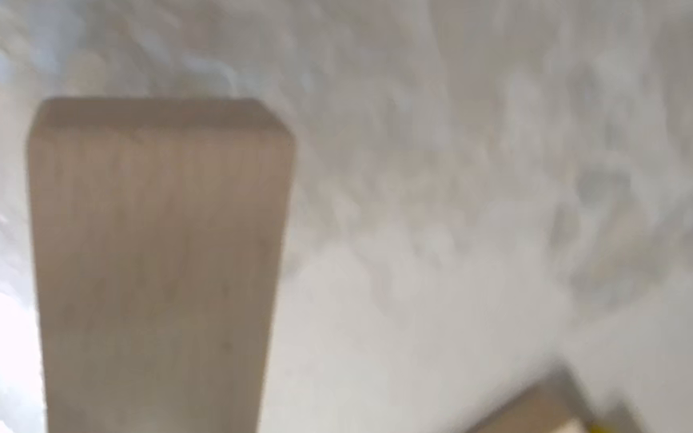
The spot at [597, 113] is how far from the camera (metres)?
Estimated at 0.160m.
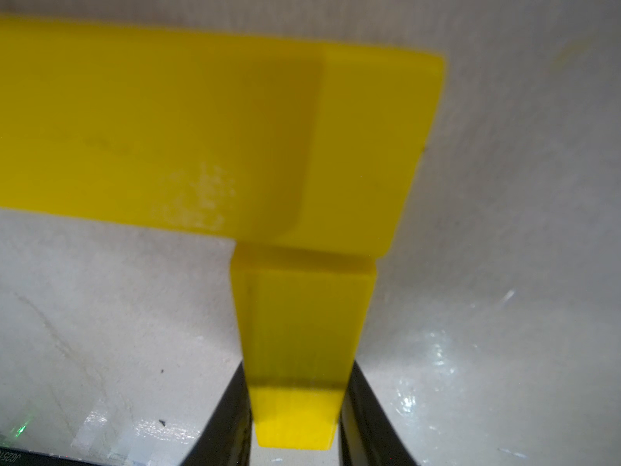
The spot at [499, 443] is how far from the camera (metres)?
Estimated at 0.122m.
